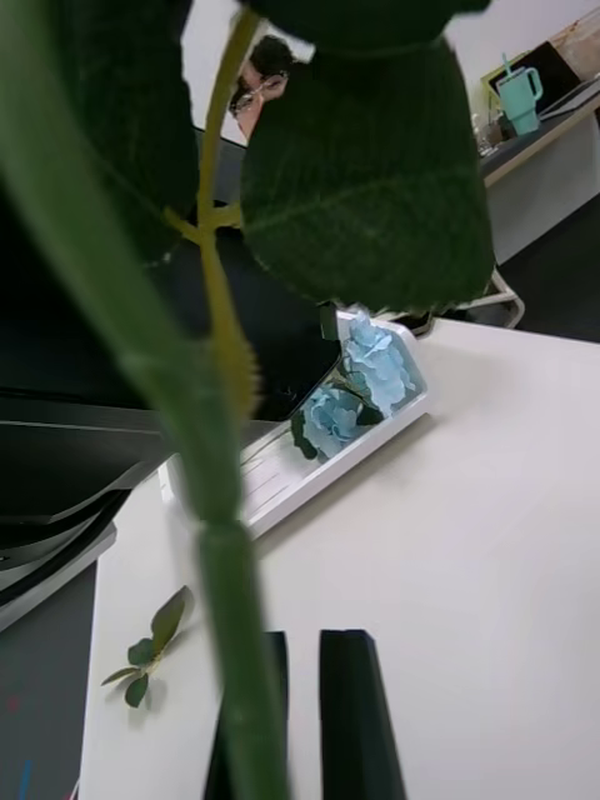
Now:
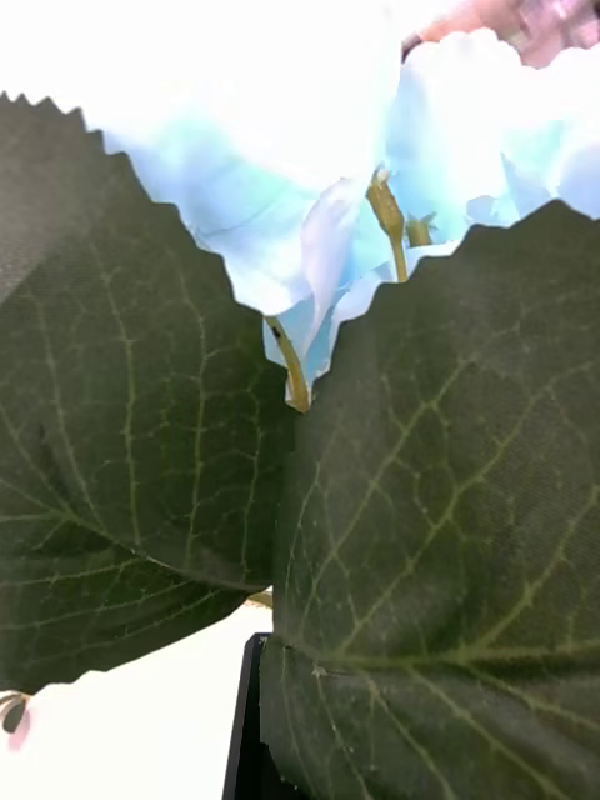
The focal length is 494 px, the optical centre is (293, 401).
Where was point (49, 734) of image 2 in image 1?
[173, 715]
